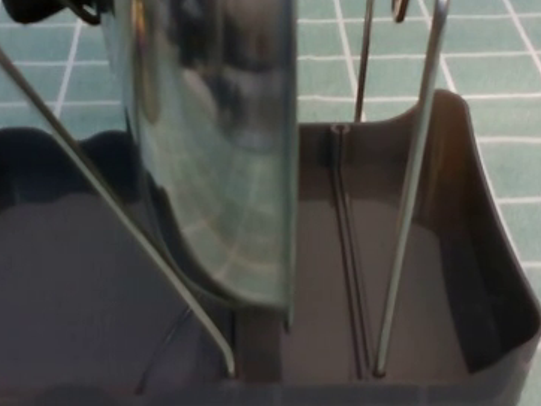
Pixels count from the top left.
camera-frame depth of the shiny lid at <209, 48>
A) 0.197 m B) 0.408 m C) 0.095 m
A
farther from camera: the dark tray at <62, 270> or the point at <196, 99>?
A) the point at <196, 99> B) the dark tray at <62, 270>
B
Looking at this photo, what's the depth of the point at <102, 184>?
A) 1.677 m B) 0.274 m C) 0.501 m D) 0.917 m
B
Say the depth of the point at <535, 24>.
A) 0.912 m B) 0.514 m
B
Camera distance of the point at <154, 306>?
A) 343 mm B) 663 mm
A
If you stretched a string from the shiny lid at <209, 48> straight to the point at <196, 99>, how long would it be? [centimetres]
1.4 cm
